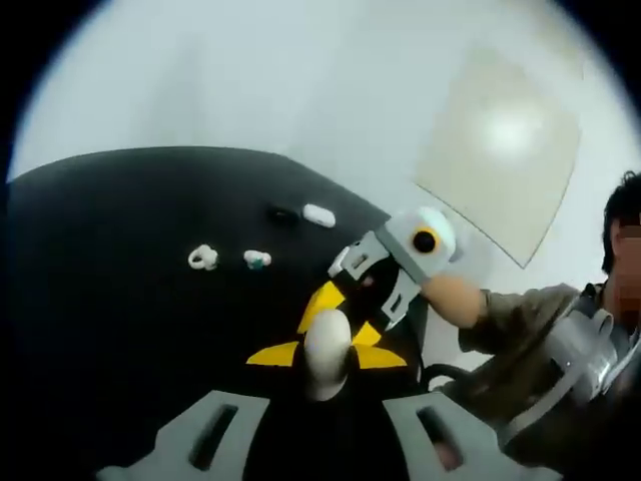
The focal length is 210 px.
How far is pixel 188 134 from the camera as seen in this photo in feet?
1.441

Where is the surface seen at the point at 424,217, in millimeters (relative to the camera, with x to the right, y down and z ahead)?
(89, -26, 180)

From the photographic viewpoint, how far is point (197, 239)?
194 mm

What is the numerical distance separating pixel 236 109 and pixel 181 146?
214 mm

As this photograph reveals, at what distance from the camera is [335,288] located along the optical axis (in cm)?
17.4

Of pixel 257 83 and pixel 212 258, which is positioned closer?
pixel 212 258

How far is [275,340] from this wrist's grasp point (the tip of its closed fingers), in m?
0.047

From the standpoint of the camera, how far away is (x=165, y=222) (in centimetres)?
18.7

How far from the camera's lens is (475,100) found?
0.458 metres

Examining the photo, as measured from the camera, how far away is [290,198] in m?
0.409

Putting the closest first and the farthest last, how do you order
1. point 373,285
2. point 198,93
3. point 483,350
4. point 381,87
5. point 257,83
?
point 373,285, point 483,350, point 198,93, point 257,83, point 381,87

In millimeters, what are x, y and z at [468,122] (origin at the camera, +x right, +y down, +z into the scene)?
(473, -414, 502)

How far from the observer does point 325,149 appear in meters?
0.749

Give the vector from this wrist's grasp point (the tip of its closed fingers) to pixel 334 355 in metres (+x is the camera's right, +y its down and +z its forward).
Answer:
(0.006, 0.010, -0.018)

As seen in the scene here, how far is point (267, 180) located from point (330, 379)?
42.9 centimetres

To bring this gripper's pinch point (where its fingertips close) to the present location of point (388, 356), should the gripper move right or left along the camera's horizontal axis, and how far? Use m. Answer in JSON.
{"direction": "right", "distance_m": 0.033}

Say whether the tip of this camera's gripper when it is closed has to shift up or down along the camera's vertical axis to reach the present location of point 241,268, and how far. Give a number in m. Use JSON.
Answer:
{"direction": "up", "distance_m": 0.030}

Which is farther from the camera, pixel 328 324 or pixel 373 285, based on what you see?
pixel 373 285

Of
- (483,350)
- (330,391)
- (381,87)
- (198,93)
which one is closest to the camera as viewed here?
(330,391)

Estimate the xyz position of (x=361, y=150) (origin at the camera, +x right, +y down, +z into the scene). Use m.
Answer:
(0.122, -0.342, 0.697)

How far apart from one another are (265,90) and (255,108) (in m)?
0.072

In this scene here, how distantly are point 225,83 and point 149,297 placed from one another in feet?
1.976

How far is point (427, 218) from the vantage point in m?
0.178

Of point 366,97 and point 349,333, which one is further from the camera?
point 366,97

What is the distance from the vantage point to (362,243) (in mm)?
211

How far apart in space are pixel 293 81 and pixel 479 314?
0.884 meters

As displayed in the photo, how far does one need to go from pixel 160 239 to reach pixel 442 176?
741mm
